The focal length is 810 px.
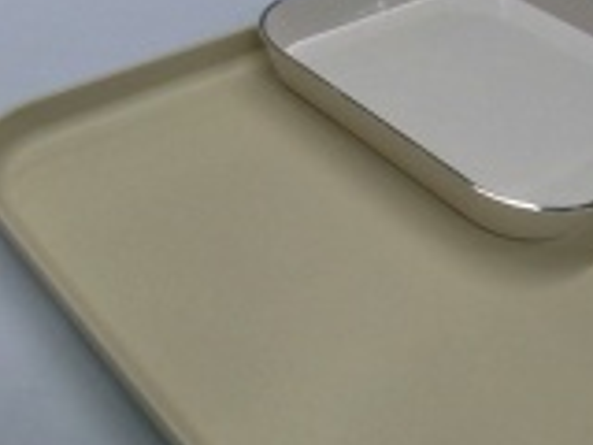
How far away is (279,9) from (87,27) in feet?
0.272

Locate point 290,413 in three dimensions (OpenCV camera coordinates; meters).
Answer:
(-0.001, 0.048, 0.202)

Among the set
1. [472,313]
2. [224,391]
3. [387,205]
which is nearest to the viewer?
[224,391]

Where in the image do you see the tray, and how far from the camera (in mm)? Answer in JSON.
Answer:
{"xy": [227, 287], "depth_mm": 233}

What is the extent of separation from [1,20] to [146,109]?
0.312 ft

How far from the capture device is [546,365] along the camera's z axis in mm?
219

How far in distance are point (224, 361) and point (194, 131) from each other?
103 millimetres

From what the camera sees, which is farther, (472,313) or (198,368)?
(472,313)

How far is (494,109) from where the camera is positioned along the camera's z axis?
311mm

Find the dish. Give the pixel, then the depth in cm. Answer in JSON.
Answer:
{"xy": [509, 79], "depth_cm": 32.6}

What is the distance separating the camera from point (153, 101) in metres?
0.297

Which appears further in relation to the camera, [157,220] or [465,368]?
[157,220]

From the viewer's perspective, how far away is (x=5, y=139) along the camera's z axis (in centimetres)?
26.9

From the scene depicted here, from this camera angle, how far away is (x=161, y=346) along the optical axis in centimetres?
21.5

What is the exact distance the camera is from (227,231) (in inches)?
9.83

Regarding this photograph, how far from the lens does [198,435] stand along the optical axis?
0.194m

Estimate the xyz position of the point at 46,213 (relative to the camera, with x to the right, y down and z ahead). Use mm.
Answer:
(-78, -3, 251)

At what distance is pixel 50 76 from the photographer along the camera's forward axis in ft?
1.026

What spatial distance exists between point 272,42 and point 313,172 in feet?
0.204
